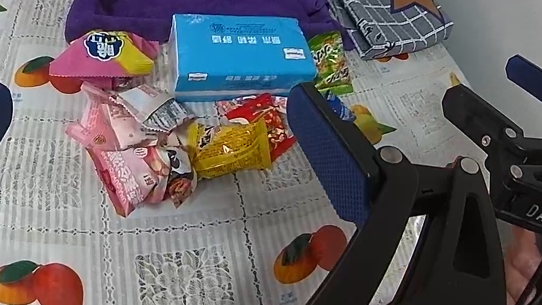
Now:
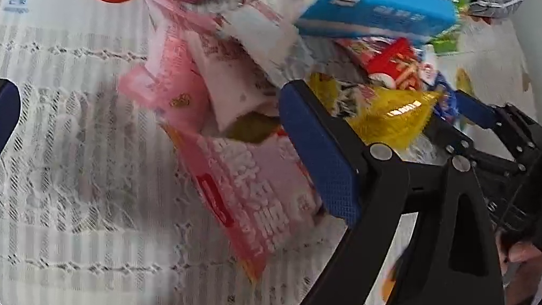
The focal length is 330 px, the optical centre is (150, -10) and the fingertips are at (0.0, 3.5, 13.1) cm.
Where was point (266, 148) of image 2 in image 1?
[127, 152]
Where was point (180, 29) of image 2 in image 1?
[99, 103]
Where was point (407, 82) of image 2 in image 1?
[262, 121]
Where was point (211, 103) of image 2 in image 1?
[117, 140]
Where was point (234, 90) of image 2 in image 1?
[125, 132]
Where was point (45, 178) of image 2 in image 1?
[31, 181]
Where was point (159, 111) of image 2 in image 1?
[88, 145]
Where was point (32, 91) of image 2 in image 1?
[26, 141]
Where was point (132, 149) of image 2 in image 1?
[78, 167]
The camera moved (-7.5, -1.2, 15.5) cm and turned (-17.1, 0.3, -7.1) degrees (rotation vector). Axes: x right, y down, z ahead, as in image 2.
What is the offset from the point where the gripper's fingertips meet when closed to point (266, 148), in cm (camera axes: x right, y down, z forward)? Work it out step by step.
In image 1: (127, 152)
Lens distortion: too large to triangulate
Depth ≈ 11.4 cm
Right of the camera ≈ 4.6 cm
Down from the camera ≈ 6.2 cm
Offset = (right, down, depth) − fingertips = (4.6, 6.2, 11.4) − (0.0, 3.5, 13.1) = (4.6, 2.7, -1.7) cm
Between the fingers? no
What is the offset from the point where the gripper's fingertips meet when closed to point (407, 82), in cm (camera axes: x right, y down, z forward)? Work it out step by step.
In image 1: (262, 121)
Lens distortion: too large to triangulate
Depth ≈ 16.5 cm
Right of the camera ≈ 17.3 cm
Down from the camera ≈ 6.1 cm
Offset = (right, down, depth) − fingertips = (17.3, 6.1, 16.5) − (0.0, 3.5, 13.1) = (17.3, 2.6, 3.4) cm
Between the fingers? no
